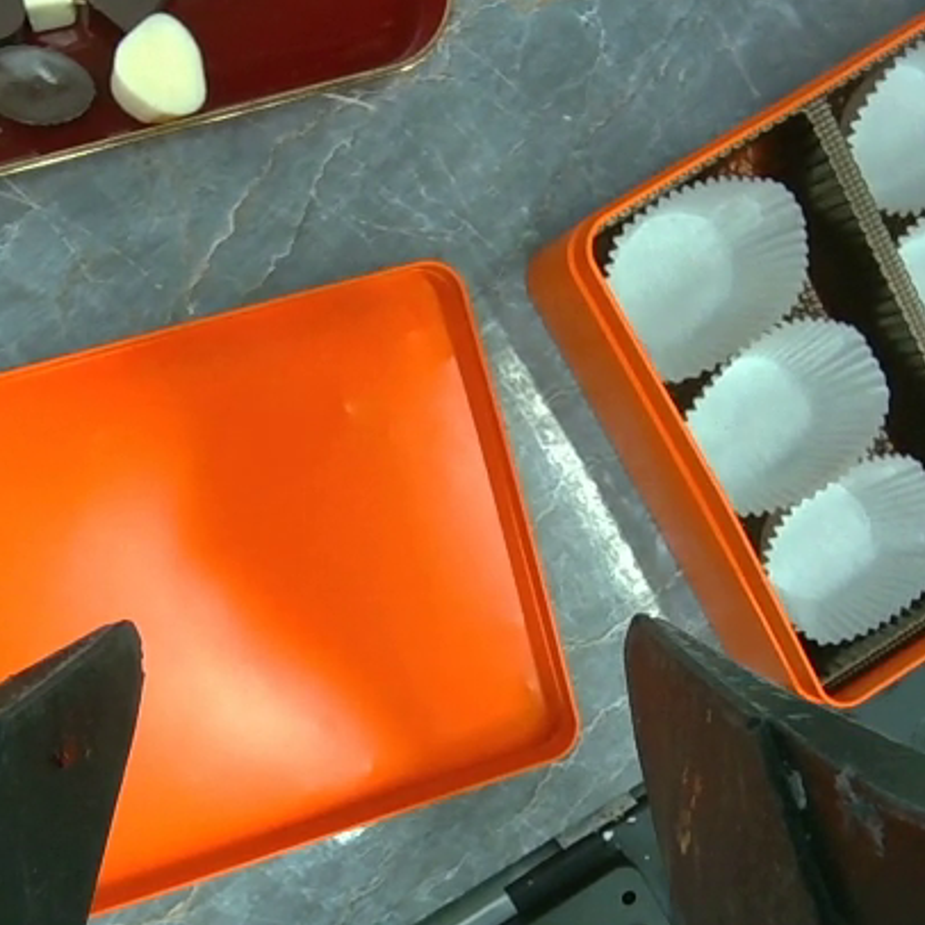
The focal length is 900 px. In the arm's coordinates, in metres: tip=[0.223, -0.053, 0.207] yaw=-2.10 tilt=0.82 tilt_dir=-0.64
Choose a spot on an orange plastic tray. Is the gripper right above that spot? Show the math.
Orange plastic tray: pixel (274, 486)
Spot straight below the gripper: (328, 538)
Error right in the image ~ -0.020 m
Error up in the image ~ 0.021 m
Image right, in the arm's axes = (cos(yaw), sin(yaw)) = (cos(-2.10), sin(-2.10)) = (-0.505, -0.863)
Image up, in the arm's axes = (-sin(yaw), cos(yaw)) = (0.863, -0.505)
Move = error right * image right + error up * image up = -0.020 * (-0.505, -0.863) + 0.021 * (0.863, -0.505) = (0.028, 0.007) m
Target = tip + move = (0.223, -0.053) + (0.028, 0.007) = (0.251, -0.046) m
Length of the move = sqrt(0.028**2 + 0.007**2) = 0.029 m
Lined up (within 0.02 m)? 0.029 >= 0.02, so no
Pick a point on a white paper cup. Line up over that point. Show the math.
White paper cup: pixel (791, 413)
Spot straight below the gripper: (328, 538)
Error right in the image ~ 0.188 m
Error up in the image ~ 0.050 m
Image right, in the arm's axes = (cos(yaw), sin(yaw)) = (cos(-2.10), sin(-2.10)) = (-0.505, -0.863)
Image up, in the arm's axes = (-sin(yaw), cos(yaw)) = (0.863, -0.505)
Move = error right * image right + error up * image up = 0.188 * (-0.505, -0.863) + 0.050 * (0.863, -0.505) = (-0.052, -0.187) m
Target = tip + move = (0.223, -0.053) + (-0.052, -0.187) = (0.171, -0.240) m
Length of the move = sqrt((-0.052)**2 + (-0.187)**2) = 0.194 m
Lined up before the move (within 0.02 m)? 0.194 >= 0.02, so no
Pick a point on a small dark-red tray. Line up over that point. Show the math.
Small dark-red tray: pixel (279, 37)
Spot straight below the gripper: (328, 538)
Error right in the image ~ -0.017 m
Error up in the image ~ 0.185 m
Image right, in the arm's axes = (cos(yaw), sin(yaw)) = (cos(-2.10), sin(-2.10)) = (-0.505, -0.863)
Image up, in the arm's axes = (-sin(yaw), cos(yaw)) = (0.863, -0.505)
Move = error right * image right + error up * image up = -0.017 * (-0.505, -0.863) + 0.185 * (0.863, -0.505) = (0.168, -0.079) m
Target = tip + move = (0.223, -0.053) + (0.168, -0.079) = (0.391, -0.132) m
Length of the move = sqrt(0.168**2 + (-0.079)**2) = 0.186 m
Lined up before the move (within 0.02 m)? 0.186 >= 0.02, so no
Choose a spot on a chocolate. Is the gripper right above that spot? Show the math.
Chocolate: pixel (37, 87)
Spot straight below the gripper: (328, 538)
Error right in the image ~ -0.098 m
Error up in the image ~ 0.156 m
Image right, in the arm's axes = (cos(yaw), sin(yaw)) = (cos(-2.10), sin(-2.10)) = (-0.505, -0.863)
Image up, in the arm's axes = (-sin(yaw), cos(yaw)) = (0.863, -0.505)
Move = error right * image right + error up * image up = -0.098 * (-0.505, -0.863) + 0.156 * (0.863, -0.505) = (0.184, 0.006) m
Target = tip + move = (0.223, -0.053) + (0.184, 0.006) = (0.407, -0.047) m
Length of the move = sqrt(0.184**2 + 0.006**2) = 0.184 m
Lined up (within 0.02 m)? 0.184 >= 0.02, so no
